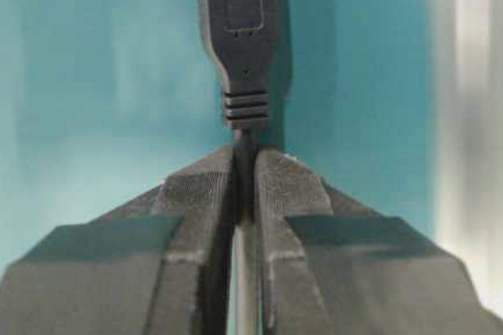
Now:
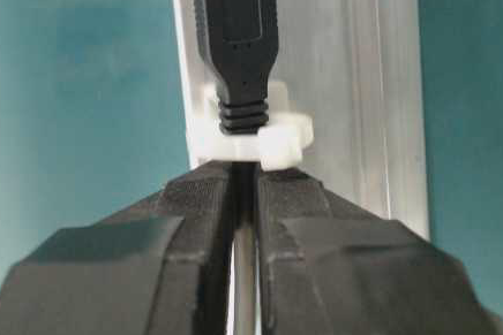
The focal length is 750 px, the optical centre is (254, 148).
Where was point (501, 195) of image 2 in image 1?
out of view
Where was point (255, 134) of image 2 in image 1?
moved
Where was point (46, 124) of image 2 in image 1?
out of view
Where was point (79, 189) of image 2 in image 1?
out of view
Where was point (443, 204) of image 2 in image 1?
out of view
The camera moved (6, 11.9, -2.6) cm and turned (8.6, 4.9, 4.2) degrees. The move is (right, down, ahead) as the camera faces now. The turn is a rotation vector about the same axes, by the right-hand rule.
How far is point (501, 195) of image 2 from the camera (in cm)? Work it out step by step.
Match in image 1: out of view, so can't triangulate
Depth ≈ 22.2 cm
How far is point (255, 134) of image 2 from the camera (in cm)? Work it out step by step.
Match in image 1: it moved, so can't triangulate
Depth ≈ 15.6 cm
